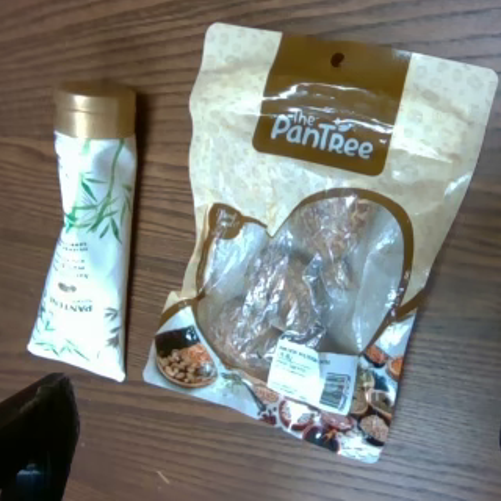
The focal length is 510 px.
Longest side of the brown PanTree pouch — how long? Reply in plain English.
In real life, the brown PanTree pouch is about 22.5 cm long.
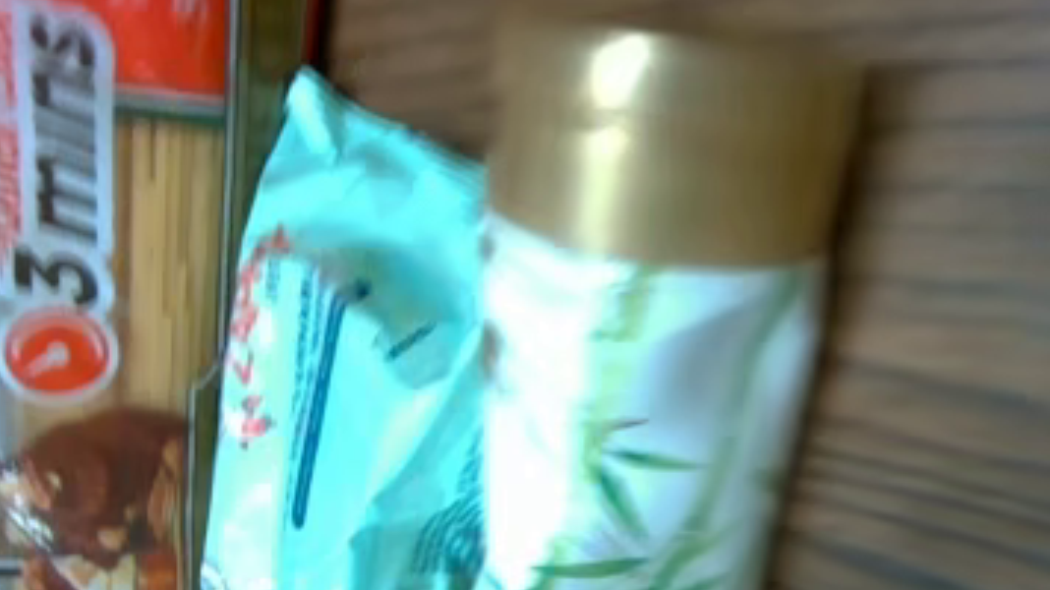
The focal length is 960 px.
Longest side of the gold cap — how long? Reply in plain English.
In real life, the gold cap is about 4.5 cm long.
